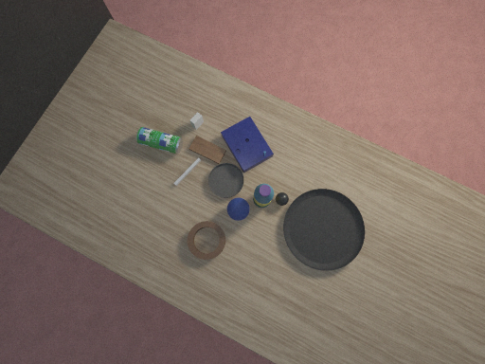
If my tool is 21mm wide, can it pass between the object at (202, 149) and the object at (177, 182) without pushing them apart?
Nope
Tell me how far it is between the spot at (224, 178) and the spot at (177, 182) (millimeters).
~144mm
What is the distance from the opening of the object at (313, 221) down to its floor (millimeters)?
~17mm
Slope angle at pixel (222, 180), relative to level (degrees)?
~0°
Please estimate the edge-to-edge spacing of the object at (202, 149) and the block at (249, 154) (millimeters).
~12mm
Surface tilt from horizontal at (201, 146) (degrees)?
~0°
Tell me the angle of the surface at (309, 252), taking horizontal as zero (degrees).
~0°
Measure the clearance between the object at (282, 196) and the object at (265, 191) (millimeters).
~11mm
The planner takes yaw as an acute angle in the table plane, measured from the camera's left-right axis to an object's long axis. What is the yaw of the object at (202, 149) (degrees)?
~27°
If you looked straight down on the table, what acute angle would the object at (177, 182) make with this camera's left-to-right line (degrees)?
~48°
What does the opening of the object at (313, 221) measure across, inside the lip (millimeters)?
~236mm
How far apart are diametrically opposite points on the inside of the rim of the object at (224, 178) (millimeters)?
~106mm
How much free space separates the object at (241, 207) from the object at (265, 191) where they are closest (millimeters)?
~19mm
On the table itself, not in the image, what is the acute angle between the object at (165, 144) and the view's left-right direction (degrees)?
~16°
